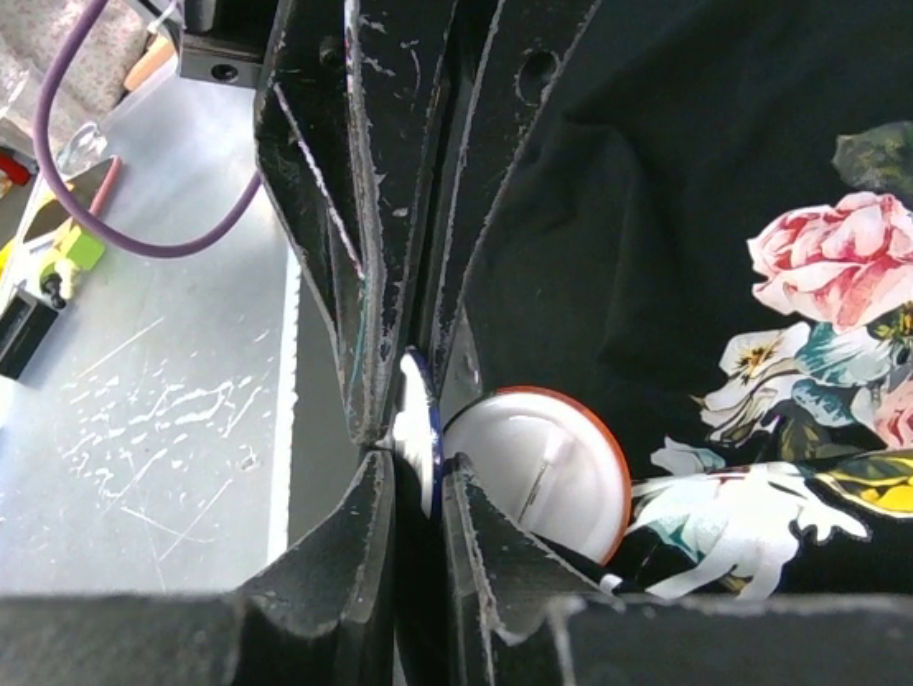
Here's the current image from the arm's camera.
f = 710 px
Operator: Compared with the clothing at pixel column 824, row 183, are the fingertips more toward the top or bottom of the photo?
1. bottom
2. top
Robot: 1
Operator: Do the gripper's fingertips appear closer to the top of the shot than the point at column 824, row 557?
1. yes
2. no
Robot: 1
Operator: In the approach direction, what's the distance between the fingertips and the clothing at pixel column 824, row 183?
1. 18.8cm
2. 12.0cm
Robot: 2
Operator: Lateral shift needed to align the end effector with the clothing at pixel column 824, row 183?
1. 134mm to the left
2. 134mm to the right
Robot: 2
